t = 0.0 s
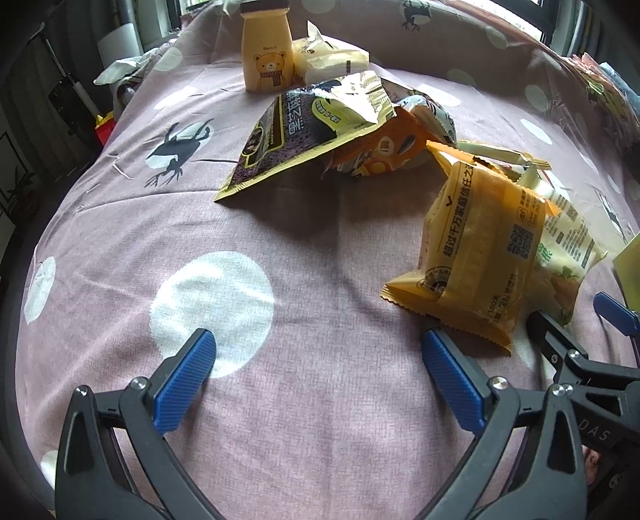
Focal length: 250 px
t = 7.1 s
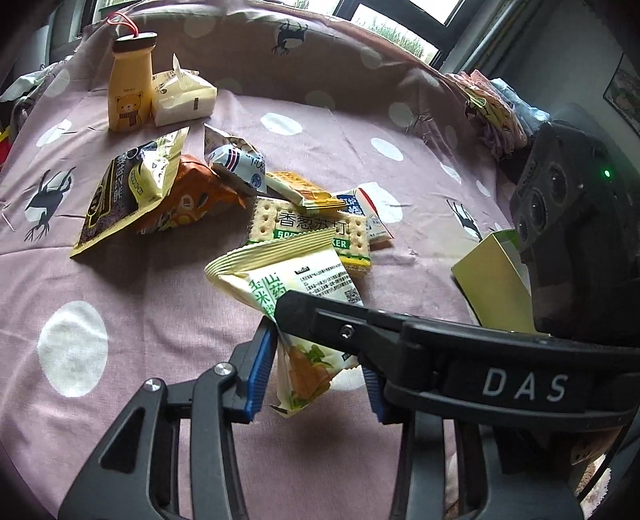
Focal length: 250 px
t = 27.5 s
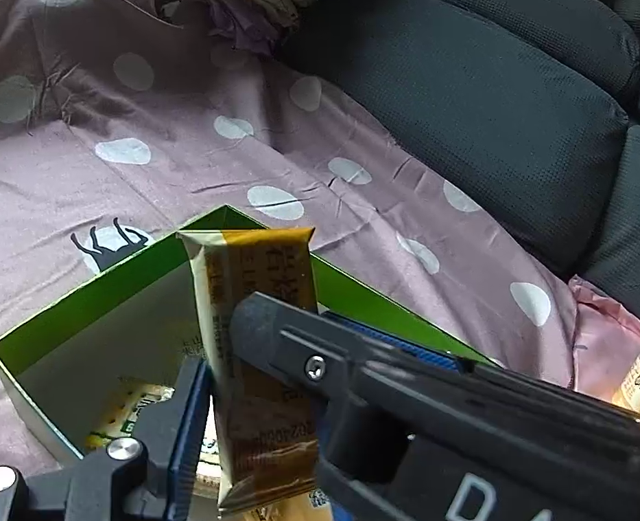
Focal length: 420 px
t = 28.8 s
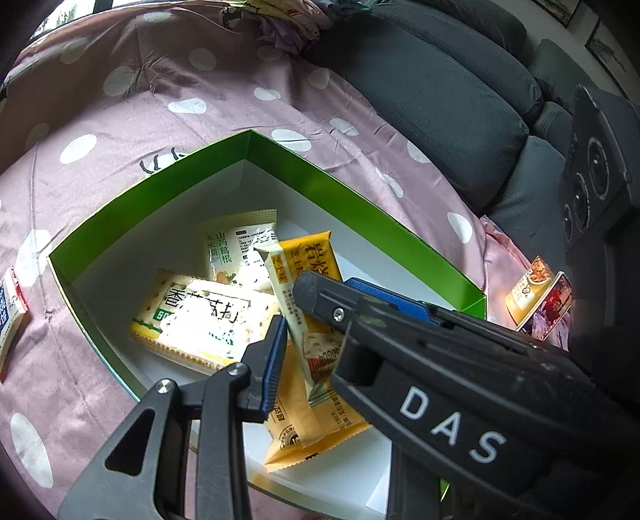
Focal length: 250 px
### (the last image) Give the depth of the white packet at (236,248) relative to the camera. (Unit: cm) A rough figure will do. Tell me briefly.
19 centimeters.

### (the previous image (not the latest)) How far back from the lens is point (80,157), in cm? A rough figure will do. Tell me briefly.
43 centimeters, roughly.

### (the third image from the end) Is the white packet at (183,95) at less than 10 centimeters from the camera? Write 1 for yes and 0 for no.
0

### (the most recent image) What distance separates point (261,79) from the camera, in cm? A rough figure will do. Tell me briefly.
I'd say 46 centimeters.

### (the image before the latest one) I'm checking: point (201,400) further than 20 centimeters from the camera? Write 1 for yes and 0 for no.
0

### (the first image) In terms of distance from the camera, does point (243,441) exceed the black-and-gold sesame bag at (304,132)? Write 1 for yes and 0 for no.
0

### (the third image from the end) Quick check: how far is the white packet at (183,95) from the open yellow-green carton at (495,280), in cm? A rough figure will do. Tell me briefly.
About 45 centimeters, straight-line.

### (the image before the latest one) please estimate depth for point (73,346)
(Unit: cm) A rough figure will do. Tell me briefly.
Looks like 23 centimeters.

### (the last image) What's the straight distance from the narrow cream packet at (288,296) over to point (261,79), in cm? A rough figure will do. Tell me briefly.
58 centimeters

